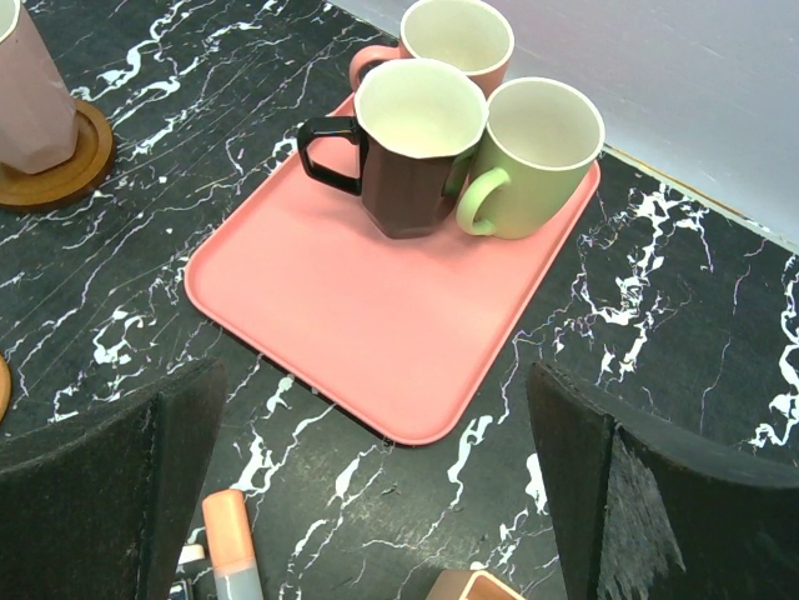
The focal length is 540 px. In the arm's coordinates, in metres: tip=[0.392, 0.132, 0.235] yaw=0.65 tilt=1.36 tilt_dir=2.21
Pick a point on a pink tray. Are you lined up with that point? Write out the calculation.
Pink tray: pixel (396, 313)
Going straight down, the gripper lands at: (355, 493)
Error right in the image ≈ 0.026 m
Error up in the image ≈ 0.126 m
Image right, in the arm's axes = (cos(yaw), sin(yaw)) = (cos(0.65), sin(0.65)) = (0.796, 0.605)
Image up, in the arm's axes = (-sin(yaw), cos(yaw)) = (-0.605, 0.796)
Move = error right · image right + error up · image up = 0.026 · (0.796, 0.605) + 0.126 · (-0.605, 0.796) = (-0.056, 0.116) m
Goal = tip + move = (0.392, 0.132) + (-0.056, 0.116) = (0.336, 0.248) m
Distance to move = √((-0.056)² + 0.116²) = 0.129 m
Lined up (within 0.02 m)? 0.129 ≥ 0.02, so no
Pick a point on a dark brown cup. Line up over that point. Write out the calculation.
Dark brown cup: pixel (415, 144)
Going straight down, the gripper lands at: (355, 493)
Error right in the image ≈ 0.028 m
Error up in the image ≈ 0.185 m
Image right, in the arm's axes = (cos(yaw), sin(yaw)) = (cos(0.65), sin(0.65)) = (0.796, 0.605)
Image up, in the arm's axes = (-sin(yaw), cos(yaw)) = (-0.605, 0.796)
Move = error right · image right + error up · image up = 0.028 · (0.796, 0.605) + 0.185 · (-0.605, 0.796) = (-0.090, 0.164) m
Goal = tip + move = (0.392, 0.132) + (-0.090, 0.164) = (0.302, 0.296) m
Distance to move = √((-0.090)² + 0.164²) = 0.187 m
Lined up before moving (within 0.02 m)? 0.187 ≥ 0.02, so no
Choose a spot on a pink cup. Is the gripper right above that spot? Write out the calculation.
Pink cup: pixel (456, 38)
Going straight down, the gripper lands at: (355, 493)
Error right in the image ≈ 0.063 m
Error up in the image ≈ 0.313 m
Image right, in the arm's axes = (cos(yaw), sin(yaw)) = (cos(0.65), sin(0.65)) = (0.796, 0.605)
Image up, in the arm's axes = (-sin(yaw), cos(yaw)) = (-0.605, 0.796)
Move = error right · image right + error up · image up = 0.063 · (0.796, 0.605) + 0.313 · (-0.605, 0.796) = (-0.139, 0.287) m
Goal = tip + move = (0.392, 0.132) + (-0.139, 0.287) = (0.253, 0.419) m
Distance to move = √((-0.139)² + 0.287²) = 0.319 m
Lined up (within 0.02 m)? 0.319 ≥ 0.02, so no
